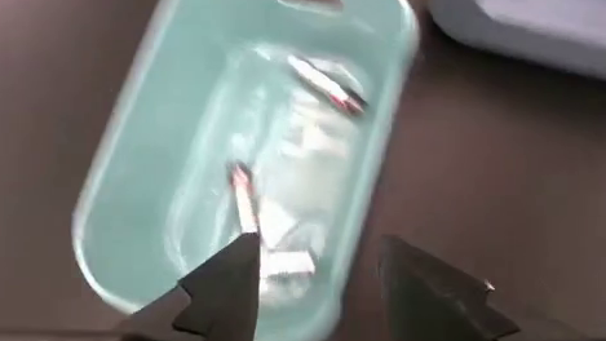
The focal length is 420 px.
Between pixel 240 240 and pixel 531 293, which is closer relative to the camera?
pixel 240 240

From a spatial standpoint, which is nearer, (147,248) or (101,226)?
(101,226)

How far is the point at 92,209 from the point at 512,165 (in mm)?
189

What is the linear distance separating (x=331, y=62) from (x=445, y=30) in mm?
58

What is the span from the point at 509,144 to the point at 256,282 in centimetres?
16.4

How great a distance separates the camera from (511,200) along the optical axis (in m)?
0.20

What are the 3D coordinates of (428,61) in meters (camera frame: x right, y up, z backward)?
(0.065, 0.057, -0.222)

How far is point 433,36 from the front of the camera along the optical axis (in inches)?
8.88

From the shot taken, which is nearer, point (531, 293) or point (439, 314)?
point (439, 314)

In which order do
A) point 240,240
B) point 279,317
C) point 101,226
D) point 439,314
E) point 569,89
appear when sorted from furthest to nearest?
point 569,89 → point 279,317 → point 101,226 → point 240,240 → point 439,314

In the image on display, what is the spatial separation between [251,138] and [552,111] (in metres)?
0.15

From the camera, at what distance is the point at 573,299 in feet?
0.62

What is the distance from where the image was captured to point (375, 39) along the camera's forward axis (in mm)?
190

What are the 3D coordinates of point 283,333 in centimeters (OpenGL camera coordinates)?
(-0.7, -5.9, -14.8)

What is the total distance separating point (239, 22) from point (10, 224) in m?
0.16

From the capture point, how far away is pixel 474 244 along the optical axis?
198mm

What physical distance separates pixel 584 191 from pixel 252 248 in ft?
0.59

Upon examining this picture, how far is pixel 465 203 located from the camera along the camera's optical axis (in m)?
0.20

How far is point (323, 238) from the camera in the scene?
198 millimetres

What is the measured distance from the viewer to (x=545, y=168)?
20.5 centimetres

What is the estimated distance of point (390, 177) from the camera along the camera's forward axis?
208 millimetres

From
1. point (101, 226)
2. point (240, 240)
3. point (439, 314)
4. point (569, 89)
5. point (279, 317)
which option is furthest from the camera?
point (569, 89)

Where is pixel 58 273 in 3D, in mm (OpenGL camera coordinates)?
(-127, -53, -208)
